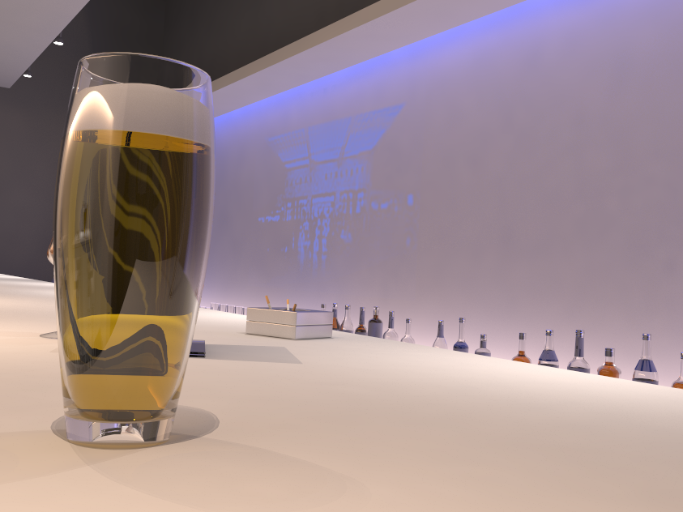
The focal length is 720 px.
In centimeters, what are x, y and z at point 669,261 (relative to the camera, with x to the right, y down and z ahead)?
(118, 2, 262)

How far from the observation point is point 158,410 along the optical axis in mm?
463

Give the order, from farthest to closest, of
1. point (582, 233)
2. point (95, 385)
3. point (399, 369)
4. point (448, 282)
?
point (448, 282)
point (582, 233)
point (399, 369)
point (95, 385)

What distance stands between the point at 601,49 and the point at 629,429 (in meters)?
2.61

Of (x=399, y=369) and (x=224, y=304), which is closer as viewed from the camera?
(x=399, y=369)

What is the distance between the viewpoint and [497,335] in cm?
329

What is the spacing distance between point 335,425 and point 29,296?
2.01 metres

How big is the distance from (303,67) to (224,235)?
1.97 meters

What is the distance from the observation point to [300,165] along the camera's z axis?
15.9ft

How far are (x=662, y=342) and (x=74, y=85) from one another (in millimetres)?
2575

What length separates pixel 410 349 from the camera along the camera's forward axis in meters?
1.26

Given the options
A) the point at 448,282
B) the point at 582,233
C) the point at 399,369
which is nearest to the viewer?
the point at 399,369

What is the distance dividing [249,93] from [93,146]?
4.61 m

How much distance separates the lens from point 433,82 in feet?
12.4

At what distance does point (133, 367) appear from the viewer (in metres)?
0.45

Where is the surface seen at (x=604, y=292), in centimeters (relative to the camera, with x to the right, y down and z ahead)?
(103, 14, 284)

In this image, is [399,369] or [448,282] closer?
[399,369]

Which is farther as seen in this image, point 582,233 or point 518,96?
point 518,96

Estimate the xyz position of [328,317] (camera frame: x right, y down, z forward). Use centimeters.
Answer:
(-3, 12, 140)

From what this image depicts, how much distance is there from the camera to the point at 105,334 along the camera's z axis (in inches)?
17.4

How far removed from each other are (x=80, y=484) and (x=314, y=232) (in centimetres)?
427

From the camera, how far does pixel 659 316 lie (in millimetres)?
2644

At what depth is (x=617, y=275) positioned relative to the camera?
2.79 metres
